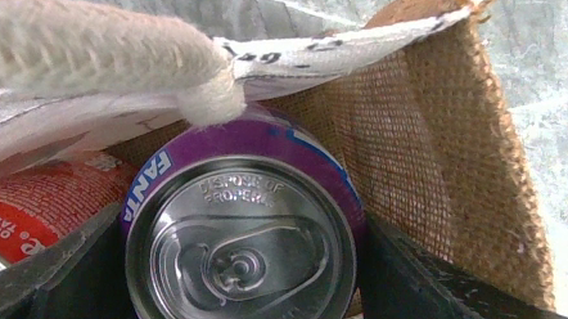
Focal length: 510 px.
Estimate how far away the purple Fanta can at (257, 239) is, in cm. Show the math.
Actual size ~ 5.9 cm
Edges: (130, 291), (357, 200)
Apparent size = sqrt((357 - 130)**2 + (291 - 200)**2) = 245 px
Distance = focal length * actual size / apparent size = 510 * 5.9 / 245 = 12.3 cm
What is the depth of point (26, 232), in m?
0.13
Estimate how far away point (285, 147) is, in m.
0.12
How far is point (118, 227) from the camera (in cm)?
13.0
